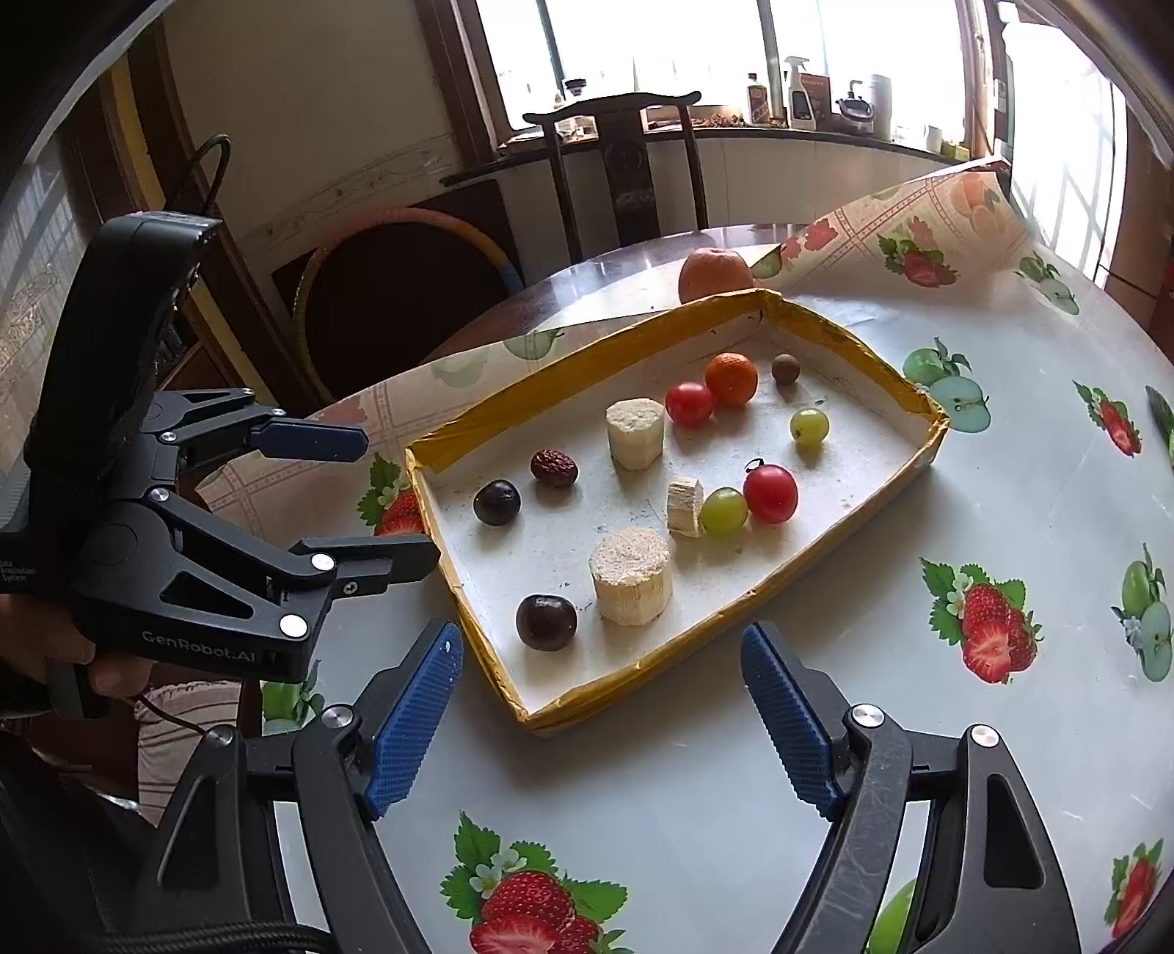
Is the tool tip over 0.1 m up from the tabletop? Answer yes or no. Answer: no
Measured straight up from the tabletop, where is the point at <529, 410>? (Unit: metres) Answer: ~0.024 m
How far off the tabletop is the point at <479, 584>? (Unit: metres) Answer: ~0.000 m
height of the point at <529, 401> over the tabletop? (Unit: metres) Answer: ~0.030 m
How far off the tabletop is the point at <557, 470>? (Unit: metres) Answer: ~0.015 m
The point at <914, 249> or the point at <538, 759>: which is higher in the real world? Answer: the point at <914, 249>
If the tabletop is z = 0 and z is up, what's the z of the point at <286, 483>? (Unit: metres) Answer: ~0.038 m
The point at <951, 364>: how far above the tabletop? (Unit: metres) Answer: ~0.020 m
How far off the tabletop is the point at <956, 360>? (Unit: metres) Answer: ~0.022 m
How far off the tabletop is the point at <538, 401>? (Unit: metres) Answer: ~0.027 m
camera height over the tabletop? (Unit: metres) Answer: ~0.203 m
